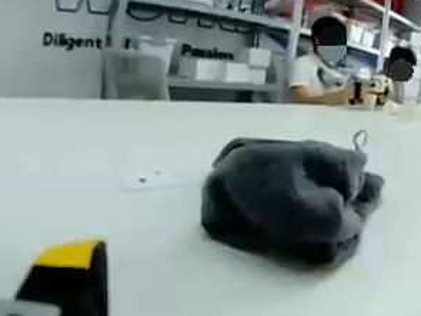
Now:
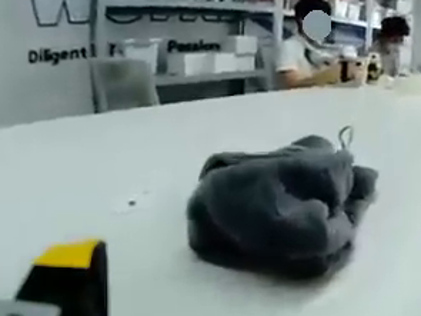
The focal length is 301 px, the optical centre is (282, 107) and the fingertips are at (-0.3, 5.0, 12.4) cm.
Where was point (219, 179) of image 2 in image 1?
[242, 156]
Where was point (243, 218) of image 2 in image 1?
[261, 195]
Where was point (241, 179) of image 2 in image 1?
[264, 159]
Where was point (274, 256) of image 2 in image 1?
[287, 236]
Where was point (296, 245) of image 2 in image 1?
[310, 225]
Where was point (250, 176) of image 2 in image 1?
[272, 157]
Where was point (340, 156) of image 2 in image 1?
[355, 153]
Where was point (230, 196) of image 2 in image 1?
[251, 174]
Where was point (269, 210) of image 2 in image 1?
[288, 189]
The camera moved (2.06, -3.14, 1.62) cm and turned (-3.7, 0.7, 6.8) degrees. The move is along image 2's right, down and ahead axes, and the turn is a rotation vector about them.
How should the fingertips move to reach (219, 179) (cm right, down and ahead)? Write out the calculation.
In image 1: (242, 156)
Lens distortion: small
With the camera's turn undone = (242, 156) rotated by (3.7, -0.7, -6.8) degrees = (244, 141)
Shift in y = 141 − 179 = -38 px
Pixels from centre = 141 − 107 = 34 px
Depth = (focal length × move down − pixels from centre × move ahead) ÷ shift = (301 × (-3.14) − 34 × 1.62) ÷ (-38) = (-945.14 − 55.08) ÷ (-38) = -1000.22 ÷ (-38) = 26.3 cm
Right of the camera ≈ -5.7 cm
Down from the camera ≈ 6.6 cm
Offset = (right, down, depth) − fingertips = (-5.7, 6.6, 26.3) − (-0.3, 5.0, 12.4) = (-5.4, 1.6, 13.9) cm
Between the fingers? no
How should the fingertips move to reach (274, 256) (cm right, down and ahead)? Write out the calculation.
In image 1: (287, 236)
Lens distortion: too large to triangulate
Depth by eye ≈ 23.8 cm
Right of the camera ≈ -0.7 cm
Down from the camera ≈ 13.0 cm
Offset = (right, down, depth) − fingertips = (-0.7, 13.0, 23.8) − (-0.3, 5.0, 12.4) = (-0.4, 8.0, 11.4) cm
Between the fingers? no
